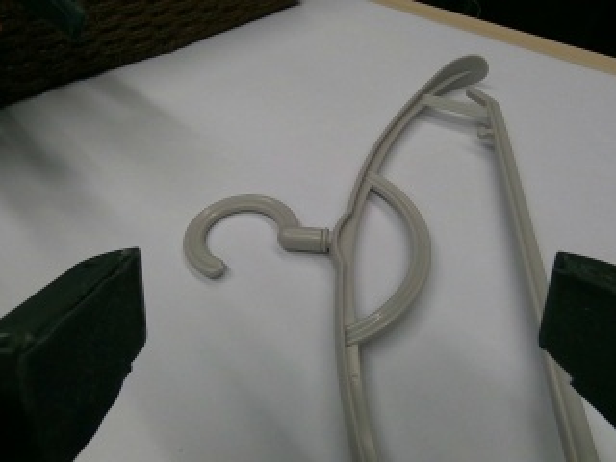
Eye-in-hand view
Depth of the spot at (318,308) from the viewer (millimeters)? 213 millimeters
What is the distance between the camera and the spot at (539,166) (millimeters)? 286 millimeters
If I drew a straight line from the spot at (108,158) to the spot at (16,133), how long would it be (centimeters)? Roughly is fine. 9 centimeters
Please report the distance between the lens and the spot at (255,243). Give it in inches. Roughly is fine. 10 inches
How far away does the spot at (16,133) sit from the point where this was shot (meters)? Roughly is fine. 0.32 meters
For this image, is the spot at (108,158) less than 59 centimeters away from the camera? Yes
